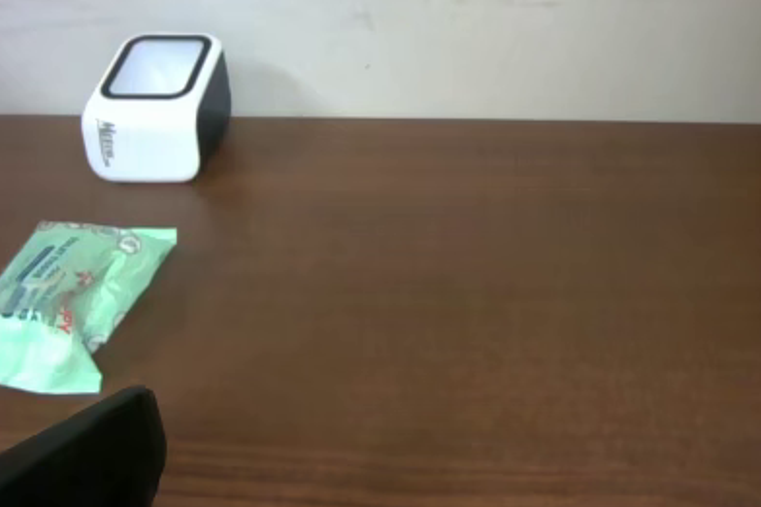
In the left-right direction, the translucent teal packet at (37, 323) is displaced from the claw by 21.0 cm left.
The translucent teal packet at (37, 323) sits 30.5 cm from the camera.
